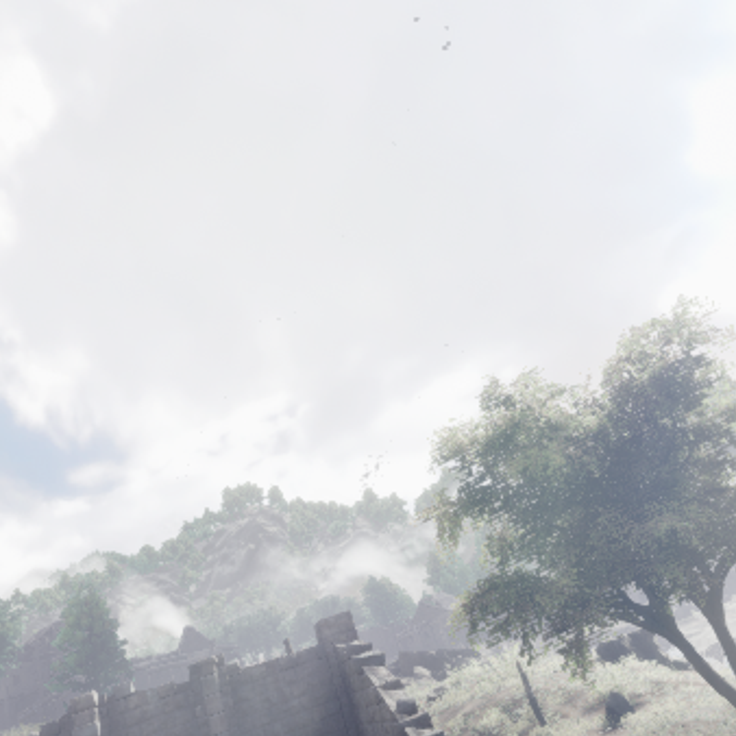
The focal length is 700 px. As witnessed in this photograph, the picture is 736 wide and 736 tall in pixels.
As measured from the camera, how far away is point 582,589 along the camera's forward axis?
56.1 feet

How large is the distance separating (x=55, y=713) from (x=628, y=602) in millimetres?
61974

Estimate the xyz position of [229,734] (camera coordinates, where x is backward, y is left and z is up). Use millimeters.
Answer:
(-24313, 4993, -12557)

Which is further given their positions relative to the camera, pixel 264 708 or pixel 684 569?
pixel 264 708

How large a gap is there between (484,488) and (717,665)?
160 ft

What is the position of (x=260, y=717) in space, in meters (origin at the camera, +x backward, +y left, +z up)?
(-25.14, 4.07, -12.31)

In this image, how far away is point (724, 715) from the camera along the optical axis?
2005 centimetres

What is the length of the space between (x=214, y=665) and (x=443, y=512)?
41.2ft

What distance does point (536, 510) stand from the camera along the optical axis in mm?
17734

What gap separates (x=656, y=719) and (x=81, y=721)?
57.5 ft

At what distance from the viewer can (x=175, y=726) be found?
24.4 m

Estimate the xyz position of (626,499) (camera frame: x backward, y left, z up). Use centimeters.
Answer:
(-1676, -556, -291)

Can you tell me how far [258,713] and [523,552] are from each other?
493 inches

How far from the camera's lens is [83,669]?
38.7 meters

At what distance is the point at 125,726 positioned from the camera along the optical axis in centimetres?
2408

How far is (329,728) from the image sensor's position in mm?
25448

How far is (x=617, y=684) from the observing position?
24.2 m

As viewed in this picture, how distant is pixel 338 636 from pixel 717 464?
15.0 meters

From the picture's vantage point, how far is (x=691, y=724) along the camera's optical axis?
2012cm
